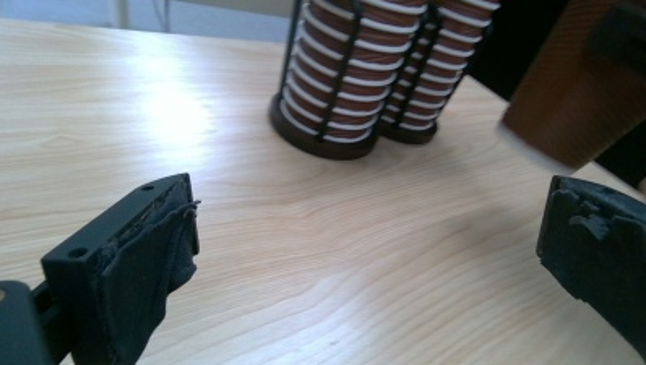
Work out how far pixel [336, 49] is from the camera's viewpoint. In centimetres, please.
25.0 centimetres

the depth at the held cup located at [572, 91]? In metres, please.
0.200 metres

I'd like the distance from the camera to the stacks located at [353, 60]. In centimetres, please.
25.2 centimetres

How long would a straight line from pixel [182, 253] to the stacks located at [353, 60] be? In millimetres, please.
206 millimetres

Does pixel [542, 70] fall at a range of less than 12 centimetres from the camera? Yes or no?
No

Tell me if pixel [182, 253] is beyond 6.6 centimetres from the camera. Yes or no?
Yes

